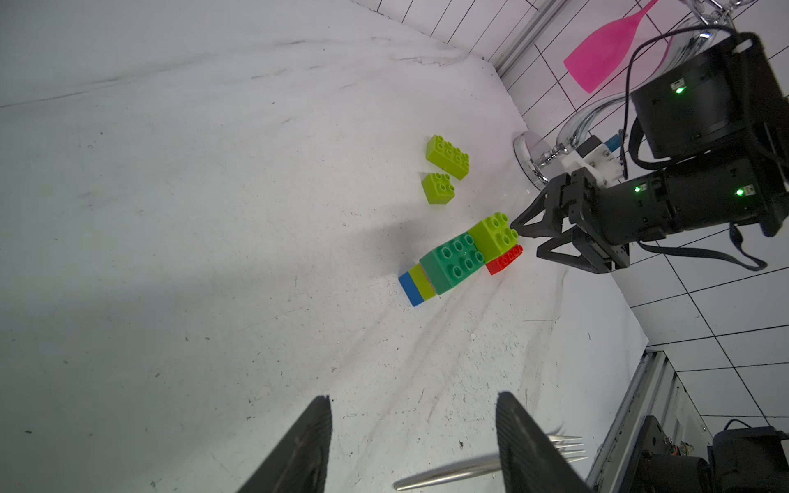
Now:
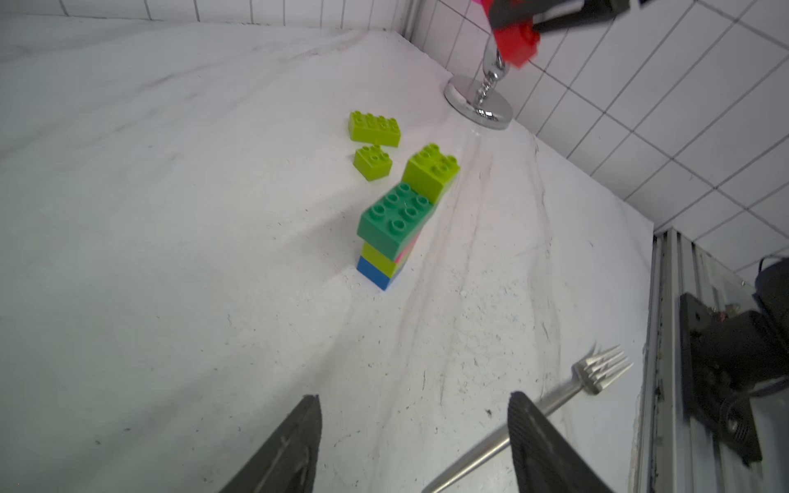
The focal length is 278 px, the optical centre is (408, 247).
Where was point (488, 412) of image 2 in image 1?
[461, 443]
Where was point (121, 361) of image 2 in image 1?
[215, 281]
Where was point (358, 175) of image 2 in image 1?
[422, 194]
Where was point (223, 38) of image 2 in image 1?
[351, 19]
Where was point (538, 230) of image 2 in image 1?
[550, 305]
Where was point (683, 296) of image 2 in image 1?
[649, 417]
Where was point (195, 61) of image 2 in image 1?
[324, 33]
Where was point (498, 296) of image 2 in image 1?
[499, 350]
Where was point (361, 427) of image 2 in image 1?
[365, 412]
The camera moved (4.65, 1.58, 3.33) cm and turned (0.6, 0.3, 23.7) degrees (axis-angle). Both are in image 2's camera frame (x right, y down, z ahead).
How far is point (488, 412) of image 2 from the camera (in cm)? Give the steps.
Same point in image 1: (461, 443)
Lens distortion: small, but non-square pixels can throw off triangulation
Depth by eye ≈ 21.1 cm
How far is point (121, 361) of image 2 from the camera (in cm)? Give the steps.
Same point in image 1: (215, 281)
Lens distortion: small
With the camera's turn undone = (215, 281) rotated by (-0.6, -0.3, -23.7) degrees = (243, 360)
Shift in x = 243 - 121 = 122 px
Pixels from centre = 243 - 408 = -165 px
Depth = (focal length × move right - pixels from centre × move ahead) / shift = (278 × 4.65 - (-165) × 3.33) / 122 = (1292.7 - (-549.45)) / 122 = 1842.15 / 122 = 15.1 cm
